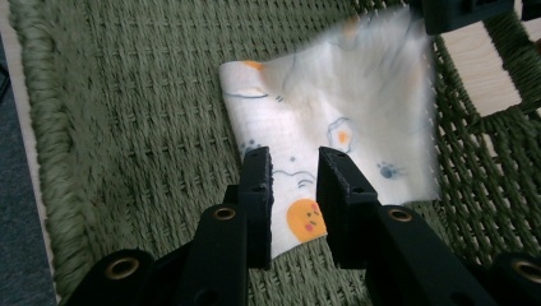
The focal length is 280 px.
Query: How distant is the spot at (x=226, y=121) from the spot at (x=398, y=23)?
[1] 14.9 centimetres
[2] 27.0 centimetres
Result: 1
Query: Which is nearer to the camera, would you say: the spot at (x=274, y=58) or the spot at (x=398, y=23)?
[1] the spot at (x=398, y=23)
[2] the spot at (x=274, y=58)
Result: 1
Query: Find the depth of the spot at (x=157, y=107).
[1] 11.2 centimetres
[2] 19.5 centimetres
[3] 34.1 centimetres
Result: 2
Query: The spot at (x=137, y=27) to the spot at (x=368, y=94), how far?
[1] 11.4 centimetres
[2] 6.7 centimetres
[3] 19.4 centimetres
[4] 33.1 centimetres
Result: 3
